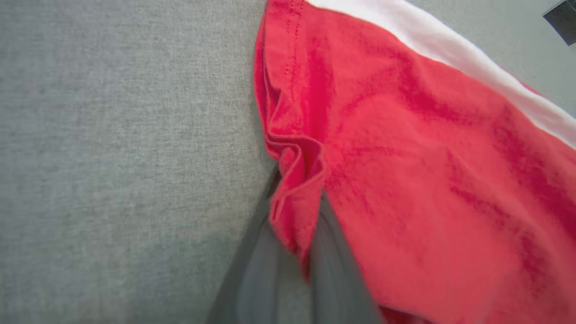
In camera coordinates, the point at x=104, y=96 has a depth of 0.097 meters.
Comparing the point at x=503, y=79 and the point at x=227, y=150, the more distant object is the point at x=503, y=79.
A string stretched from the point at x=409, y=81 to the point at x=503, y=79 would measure 0.076 meters.
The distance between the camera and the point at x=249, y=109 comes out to 0.115 meters.
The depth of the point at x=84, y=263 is 0.077 meters.
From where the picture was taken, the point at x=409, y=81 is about 0.135 meters away.
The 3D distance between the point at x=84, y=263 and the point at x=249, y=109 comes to 0.093 meters.
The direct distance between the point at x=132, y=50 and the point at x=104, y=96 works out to 0.029 meters.
